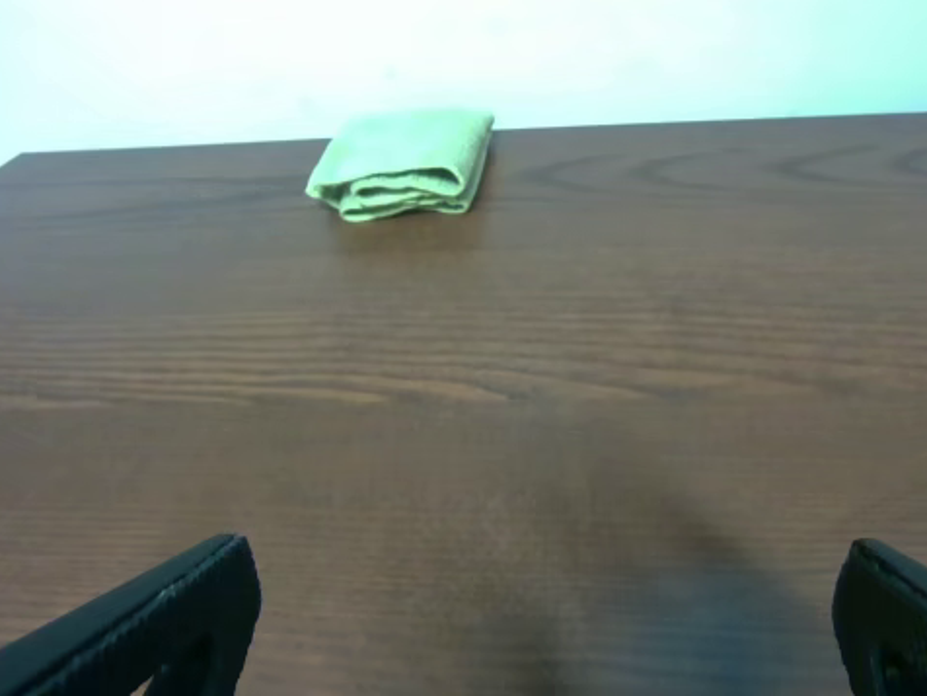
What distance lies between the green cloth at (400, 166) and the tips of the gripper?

approx. 404 millimeters

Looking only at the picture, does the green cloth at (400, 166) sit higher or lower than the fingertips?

higher

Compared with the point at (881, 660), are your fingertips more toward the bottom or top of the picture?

top

